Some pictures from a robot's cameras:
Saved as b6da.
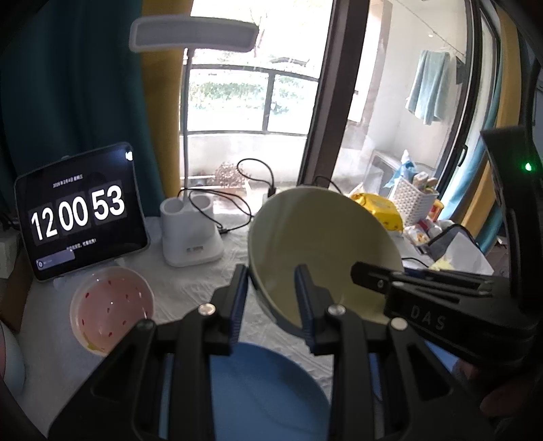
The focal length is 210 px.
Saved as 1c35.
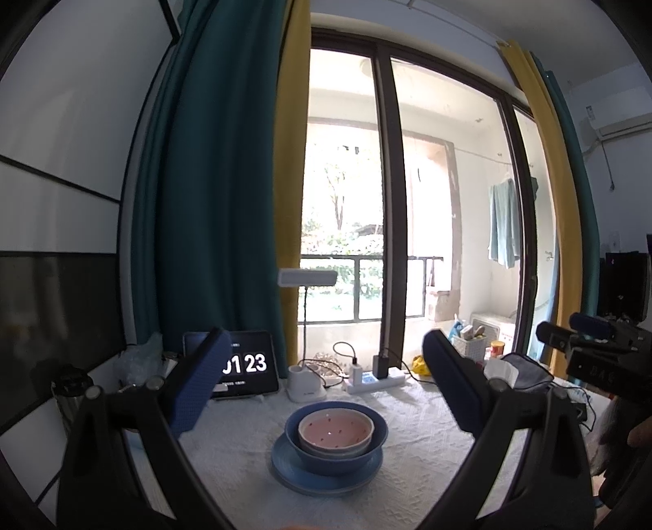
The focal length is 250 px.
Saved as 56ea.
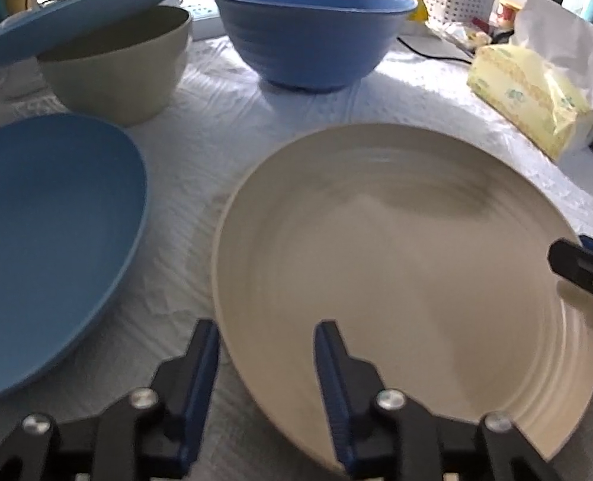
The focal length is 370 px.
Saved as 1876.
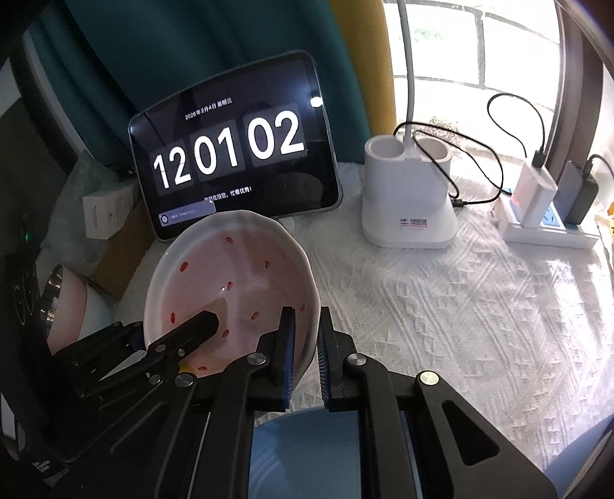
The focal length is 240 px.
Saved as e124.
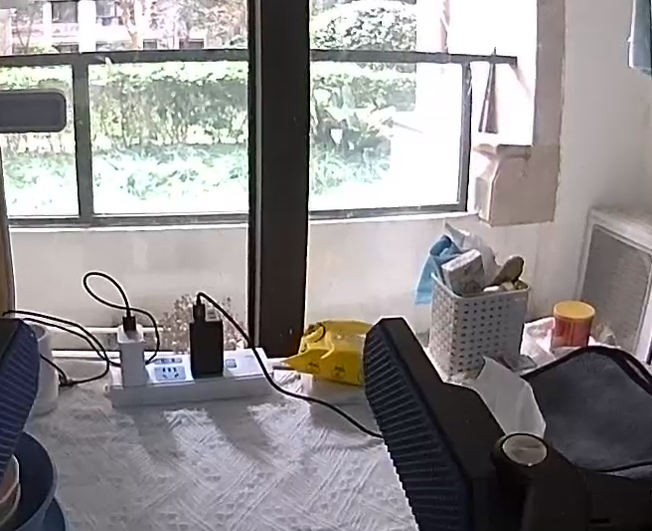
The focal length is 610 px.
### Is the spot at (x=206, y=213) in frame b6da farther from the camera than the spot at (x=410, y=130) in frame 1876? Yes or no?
Yes.

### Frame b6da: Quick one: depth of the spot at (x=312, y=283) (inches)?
About 4.0 in.

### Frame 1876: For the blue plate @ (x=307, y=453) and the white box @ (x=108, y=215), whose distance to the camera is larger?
The white box.

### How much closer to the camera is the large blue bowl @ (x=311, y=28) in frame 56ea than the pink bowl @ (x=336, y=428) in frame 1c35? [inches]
6.8 in.

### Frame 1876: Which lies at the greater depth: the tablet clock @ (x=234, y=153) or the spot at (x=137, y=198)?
The spot at (x=137, y=198).

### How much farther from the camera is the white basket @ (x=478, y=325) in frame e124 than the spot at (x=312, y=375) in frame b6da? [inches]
19.7 in.

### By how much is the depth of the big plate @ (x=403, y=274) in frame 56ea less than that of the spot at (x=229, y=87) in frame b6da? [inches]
13.6 in.

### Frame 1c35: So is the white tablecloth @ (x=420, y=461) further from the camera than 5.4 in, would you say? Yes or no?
Yes.

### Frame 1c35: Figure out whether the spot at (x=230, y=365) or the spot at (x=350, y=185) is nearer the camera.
The spot at (x=230, y=365).

